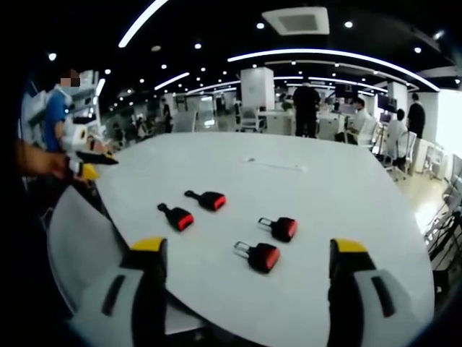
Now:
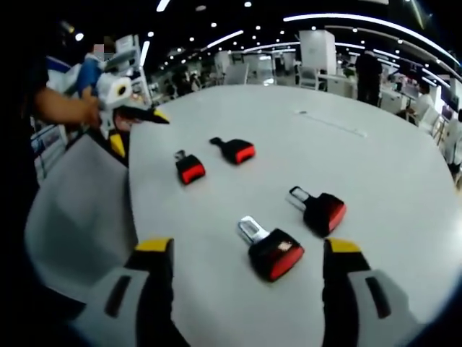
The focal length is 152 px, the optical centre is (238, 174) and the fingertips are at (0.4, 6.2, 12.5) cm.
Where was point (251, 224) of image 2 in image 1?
[241, 245]
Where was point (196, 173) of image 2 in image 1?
[188, 221]
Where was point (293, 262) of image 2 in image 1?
[276, 256]
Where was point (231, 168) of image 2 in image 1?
[210, 213]
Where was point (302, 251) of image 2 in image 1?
[279, 251]
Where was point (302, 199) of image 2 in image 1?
[268, 224]
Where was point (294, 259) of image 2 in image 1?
[275, 255]
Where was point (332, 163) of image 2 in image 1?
[281, 197]
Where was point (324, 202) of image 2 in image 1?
[282, 223]
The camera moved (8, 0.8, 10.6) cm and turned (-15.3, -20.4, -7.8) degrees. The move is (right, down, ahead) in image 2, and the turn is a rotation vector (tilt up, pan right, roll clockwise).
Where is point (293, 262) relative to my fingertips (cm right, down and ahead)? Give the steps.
In image 1: (276, 256)
Lens distortion: too large to triangulate
Depth by eye ~ 13.1 cm
Right of the camera ~ 5.6 cm
Down from the camera ~ 9.0 cm
Offset = (right, down, depth) - fingertips = (5.6, 9.0, 13.1) - (0.4, 6.2, 12.5) = (5.2, 2.8, 0.6) cm
Between the fingers? no
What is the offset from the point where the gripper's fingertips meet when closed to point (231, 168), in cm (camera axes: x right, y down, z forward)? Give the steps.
In image 1: (210, 213)
Lens distortion: small
Without the rotation = (210, 213) rotated by (15.3, 20.4, 7.8) degrees = (263, 171)
Shift in x = 263 - 231 = 32 px
Pixels from centre = 263 - 238 = 25 px
Depth = (focal length * move right - pixels from centre * move ahead) / shift = (152 * 8 - 25 * 10.6) / 32 = (1216 - 265) / 32 = 951 / 32 = 29.7 cm
Right of the camera ~ -1.5 cm
Down from the camera ~ -1.3 cm
Offset = (right, down, depth) - fingertips = (-1.5, -1.3, 29.7) - (0.4, 6.2, 12.5) = (-1.9, -7.5, 17.2) cm
Between the fingers? no
